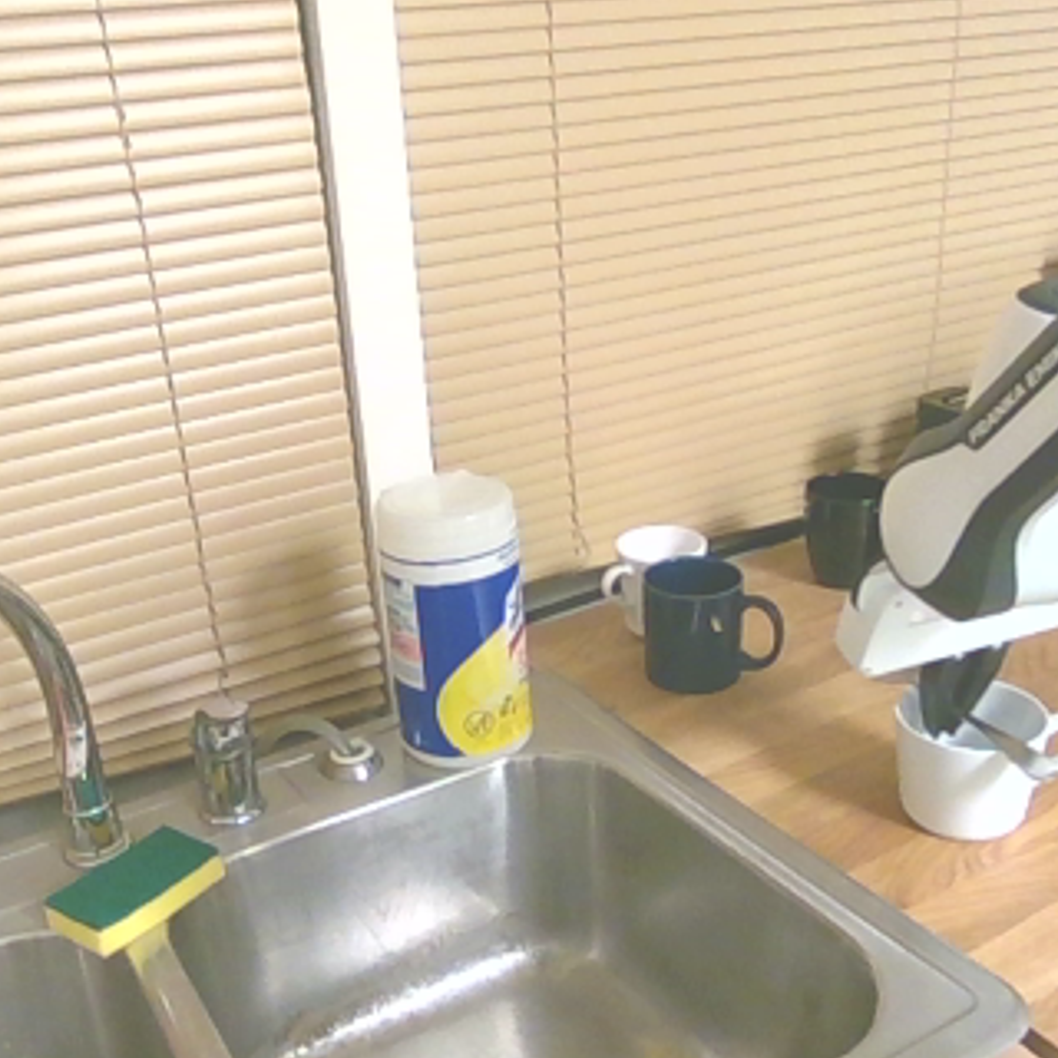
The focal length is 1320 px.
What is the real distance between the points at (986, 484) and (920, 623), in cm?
22.0
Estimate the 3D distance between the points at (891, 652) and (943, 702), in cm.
9.4
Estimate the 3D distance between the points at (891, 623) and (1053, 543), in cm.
18.1
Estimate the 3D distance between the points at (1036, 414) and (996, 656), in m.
0.338
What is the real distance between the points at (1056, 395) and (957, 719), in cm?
40.2
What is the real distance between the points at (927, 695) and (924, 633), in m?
0.100
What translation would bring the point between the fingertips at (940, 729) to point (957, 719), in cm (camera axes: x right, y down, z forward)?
0.7, -0.9, -1.5
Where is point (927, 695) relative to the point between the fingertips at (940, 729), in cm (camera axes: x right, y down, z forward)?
-1.7, -2.6, -2.4
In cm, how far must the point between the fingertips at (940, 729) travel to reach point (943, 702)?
4.7
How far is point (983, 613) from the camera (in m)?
0.662
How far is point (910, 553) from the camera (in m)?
0.672
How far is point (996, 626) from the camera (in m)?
0.852
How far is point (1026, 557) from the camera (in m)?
0.640
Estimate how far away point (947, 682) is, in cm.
88.7
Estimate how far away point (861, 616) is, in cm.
82.0
